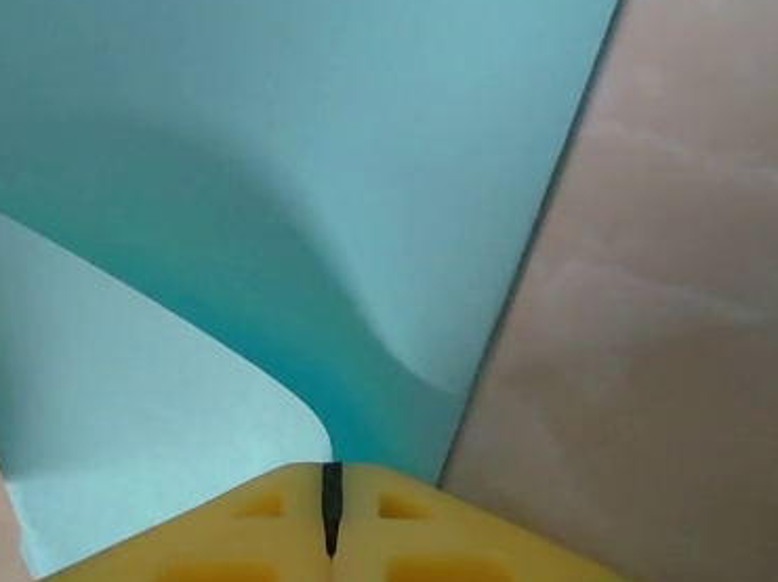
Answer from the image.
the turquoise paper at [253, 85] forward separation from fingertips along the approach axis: 0.042 m
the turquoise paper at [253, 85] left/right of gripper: Left
